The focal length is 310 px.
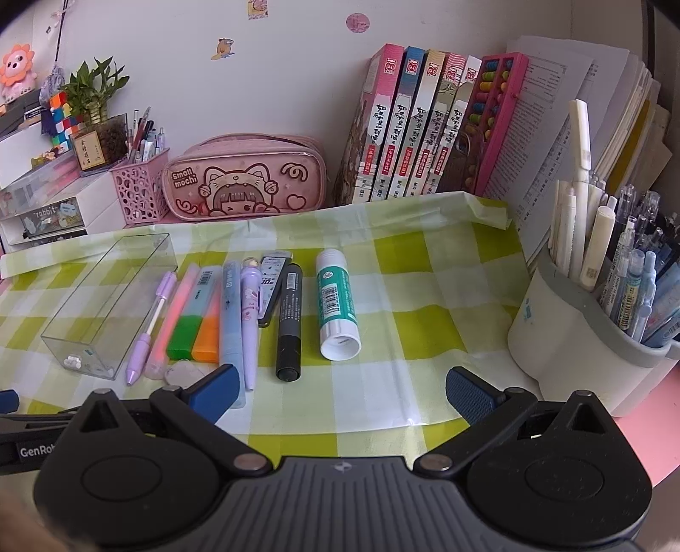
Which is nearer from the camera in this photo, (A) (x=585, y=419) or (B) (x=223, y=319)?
(A) (x=585, y=419)

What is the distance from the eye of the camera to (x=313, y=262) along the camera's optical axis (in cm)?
34.2

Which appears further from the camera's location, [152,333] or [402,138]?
[402,138]

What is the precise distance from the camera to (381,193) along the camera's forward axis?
32.3 centimetres

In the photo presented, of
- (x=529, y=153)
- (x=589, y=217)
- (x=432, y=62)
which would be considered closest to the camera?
(x=589, y=217)

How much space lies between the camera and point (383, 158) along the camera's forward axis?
0.978 ft

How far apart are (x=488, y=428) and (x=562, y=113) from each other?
324 mm

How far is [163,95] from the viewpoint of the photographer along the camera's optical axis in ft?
1.182

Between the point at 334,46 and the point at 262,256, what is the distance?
1.034 ft

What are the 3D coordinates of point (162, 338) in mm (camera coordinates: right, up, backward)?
(-149, -36, -231)

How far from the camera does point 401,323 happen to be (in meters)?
0.269

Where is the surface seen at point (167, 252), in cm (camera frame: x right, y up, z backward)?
(-20.0, 4.9, -32.2)

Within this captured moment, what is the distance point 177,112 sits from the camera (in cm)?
38.4

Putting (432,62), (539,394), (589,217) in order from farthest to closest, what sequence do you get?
1. (432,62)
2. (539,394)
3. (589,217)

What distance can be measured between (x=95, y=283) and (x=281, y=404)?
29.8 cm

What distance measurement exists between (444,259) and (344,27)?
352 mm

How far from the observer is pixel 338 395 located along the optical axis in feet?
0.699

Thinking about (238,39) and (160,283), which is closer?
(160,283)

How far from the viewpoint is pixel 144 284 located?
28.2 centimetres

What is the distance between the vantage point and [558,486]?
4.1 centimetres

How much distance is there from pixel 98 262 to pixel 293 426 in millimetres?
357

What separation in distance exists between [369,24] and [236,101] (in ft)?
0.741

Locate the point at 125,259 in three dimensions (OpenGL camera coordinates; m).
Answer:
(-0.284, 0.047, -0.344)
